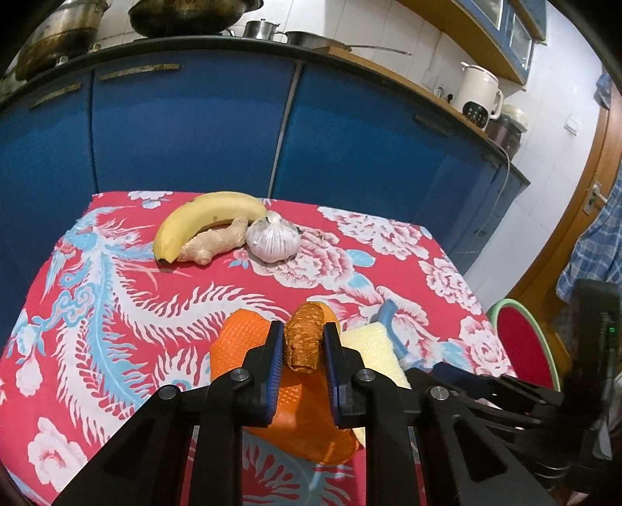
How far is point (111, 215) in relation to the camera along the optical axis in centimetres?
23.5

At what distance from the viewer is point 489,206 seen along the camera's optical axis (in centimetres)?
82.0

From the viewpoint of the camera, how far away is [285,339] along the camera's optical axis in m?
0.107

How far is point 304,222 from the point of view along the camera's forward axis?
31.3cm

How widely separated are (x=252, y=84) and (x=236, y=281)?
13.63 inches

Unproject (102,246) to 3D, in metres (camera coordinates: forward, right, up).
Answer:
(0.195, -0.226, 0.022)

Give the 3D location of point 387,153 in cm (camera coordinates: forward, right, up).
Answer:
(50.5, 19.4, 27.0)

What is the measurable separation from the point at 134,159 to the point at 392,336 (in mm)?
489

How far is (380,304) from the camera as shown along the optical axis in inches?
9.28

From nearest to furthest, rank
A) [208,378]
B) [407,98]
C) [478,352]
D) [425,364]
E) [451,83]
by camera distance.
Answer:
[208,378]
[425,364]
[478,352]
[407,98]
[451,83]

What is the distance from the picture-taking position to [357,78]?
1.173ft

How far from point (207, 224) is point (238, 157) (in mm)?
236

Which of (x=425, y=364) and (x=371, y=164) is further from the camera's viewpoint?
(x=371, y=164)

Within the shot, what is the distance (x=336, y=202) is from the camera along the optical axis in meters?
0.567

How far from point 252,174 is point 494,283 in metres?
1.356

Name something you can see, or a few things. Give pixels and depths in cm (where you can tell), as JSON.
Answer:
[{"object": "flowered tablecloth", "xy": [117, 311], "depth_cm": 15.2}, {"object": "orange net bag", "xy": [241, 346]}, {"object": "kettle", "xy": [478, 95], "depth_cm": 53.8}, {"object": "garlic bulb", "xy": [274, 241], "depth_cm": 22.5}, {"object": "banana", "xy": [202, 218], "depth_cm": 23.3}]

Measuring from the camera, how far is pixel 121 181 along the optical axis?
34.2 centimetres
